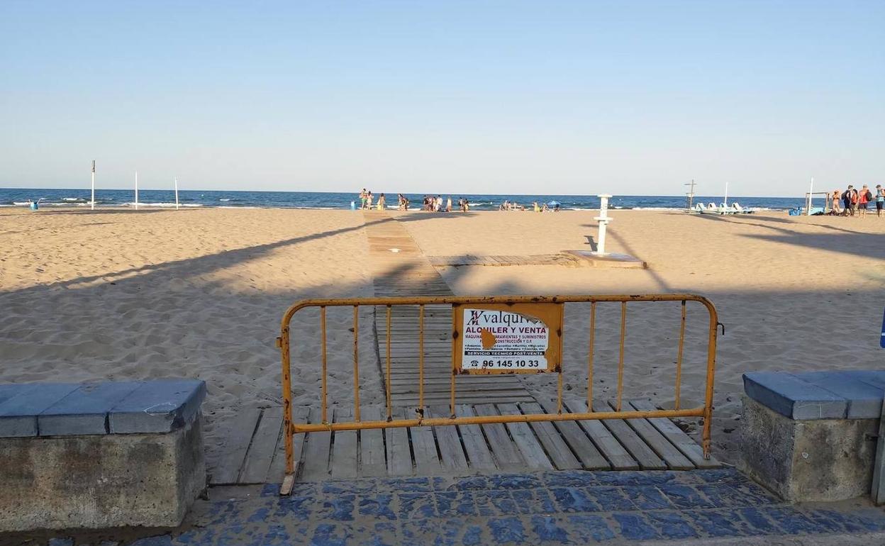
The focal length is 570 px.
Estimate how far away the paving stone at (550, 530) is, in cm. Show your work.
Endpoints: (533, 532), (567, 532)
Physical size ~ 19.7 cm
Apparent size = 567 - 533 = 34 px
Depth = focal length * physical size / apparent size = 570 * 19.7 / 34 = 330.3 cm
